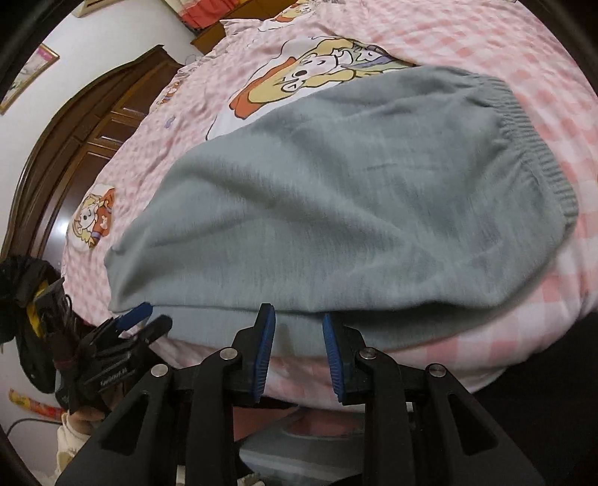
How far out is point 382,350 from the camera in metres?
0.11

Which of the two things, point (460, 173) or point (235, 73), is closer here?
point (460, 173)

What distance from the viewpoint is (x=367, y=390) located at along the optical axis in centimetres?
6.3

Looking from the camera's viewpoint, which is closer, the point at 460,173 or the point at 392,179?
the point at 460,173

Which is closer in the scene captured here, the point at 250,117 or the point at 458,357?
the point at 458,357

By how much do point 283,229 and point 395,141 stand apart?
0.298ft

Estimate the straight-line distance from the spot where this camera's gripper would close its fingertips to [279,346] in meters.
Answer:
0.03

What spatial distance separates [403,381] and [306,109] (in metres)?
0.18

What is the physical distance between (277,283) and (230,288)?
0.05 metres

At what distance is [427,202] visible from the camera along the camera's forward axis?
0.341 ft

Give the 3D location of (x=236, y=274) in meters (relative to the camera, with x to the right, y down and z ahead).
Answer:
(-0.047, 0.017, 0.166)

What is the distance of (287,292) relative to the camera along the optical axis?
137 mm

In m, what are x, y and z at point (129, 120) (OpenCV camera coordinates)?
(-0.937, -0.719, 0.847)

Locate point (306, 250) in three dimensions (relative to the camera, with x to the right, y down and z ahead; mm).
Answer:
(4, 0, 136)

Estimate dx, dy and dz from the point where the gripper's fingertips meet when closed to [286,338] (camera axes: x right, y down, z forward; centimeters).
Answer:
(-0.9, 1.8, 0.6)

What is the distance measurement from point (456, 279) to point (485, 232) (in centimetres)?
2.9

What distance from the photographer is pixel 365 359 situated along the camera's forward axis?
7.4 centimetres

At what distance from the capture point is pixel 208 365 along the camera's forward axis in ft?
0.23

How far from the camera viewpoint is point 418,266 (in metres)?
0.10

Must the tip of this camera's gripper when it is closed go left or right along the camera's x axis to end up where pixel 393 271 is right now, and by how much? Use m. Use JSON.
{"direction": "right", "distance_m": 0.044}

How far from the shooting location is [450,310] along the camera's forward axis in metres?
0.09

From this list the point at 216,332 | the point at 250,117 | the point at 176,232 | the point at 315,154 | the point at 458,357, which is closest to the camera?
the point at 458,357

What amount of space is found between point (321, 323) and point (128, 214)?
18.62 inches

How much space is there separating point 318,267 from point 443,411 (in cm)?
9.8

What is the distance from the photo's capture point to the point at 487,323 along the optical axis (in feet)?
0.27

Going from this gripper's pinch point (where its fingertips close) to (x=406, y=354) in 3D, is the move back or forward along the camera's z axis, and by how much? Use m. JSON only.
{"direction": "back", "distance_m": 0.028}

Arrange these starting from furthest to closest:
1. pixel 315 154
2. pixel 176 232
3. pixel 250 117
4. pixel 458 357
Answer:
1. pixel 250 117
2. pixel 176 232
3. pixel 315 154
4. pixel 458 357
